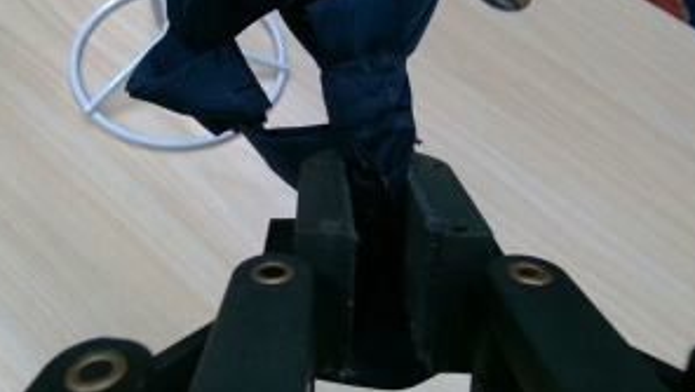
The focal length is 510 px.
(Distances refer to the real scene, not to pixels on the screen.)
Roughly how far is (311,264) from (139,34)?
1.021 ft

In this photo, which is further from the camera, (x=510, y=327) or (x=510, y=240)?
(x=510, y=240)

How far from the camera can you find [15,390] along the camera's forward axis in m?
0.234

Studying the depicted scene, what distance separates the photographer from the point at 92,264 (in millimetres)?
263

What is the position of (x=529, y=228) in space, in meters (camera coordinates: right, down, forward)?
(0.111, 0.020, 0.318)

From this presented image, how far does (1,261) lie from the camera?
0.256 metres

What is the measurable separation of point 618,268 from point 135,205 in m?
0.286

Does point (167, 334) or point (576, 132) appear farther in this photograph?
point (576, 132)

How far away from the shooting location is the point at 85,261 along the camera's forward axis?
263 millimetres

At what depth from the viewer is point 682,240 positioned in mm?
334

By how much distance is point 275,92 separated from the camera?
325 mm

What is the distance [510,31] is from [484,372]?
0.363 meters

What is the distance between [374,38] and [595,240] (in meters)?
0.282

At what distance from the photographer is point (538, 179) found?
335mm

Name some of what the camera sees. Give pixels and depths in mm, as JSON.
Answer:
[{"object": "knotted dark blue cloth strip", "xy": [346, 22], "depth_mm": 86}]

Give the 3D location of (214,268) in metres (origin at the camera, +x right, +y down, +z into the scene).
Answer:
(-0.071, 0.039, 0.273)

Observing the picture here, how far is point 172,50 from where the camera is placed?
100 mm

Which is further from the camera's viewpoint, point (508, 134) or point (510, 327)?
point (508, 134)
